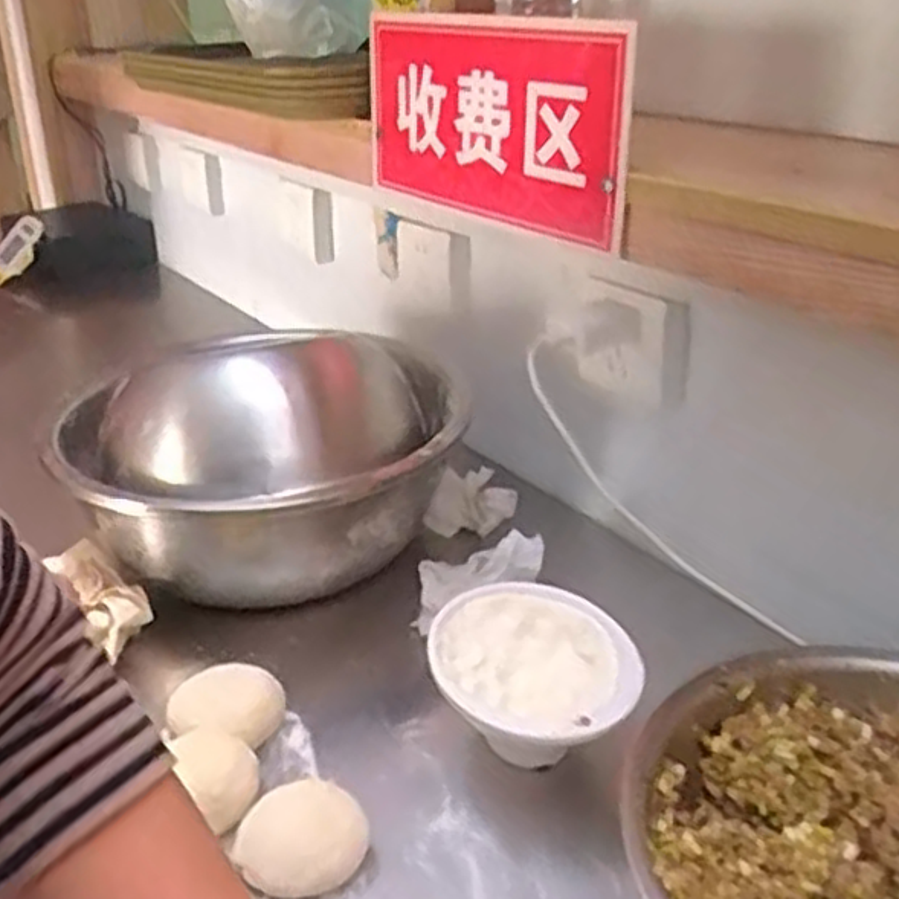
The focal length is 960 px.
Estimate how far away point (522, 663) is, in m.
0.534
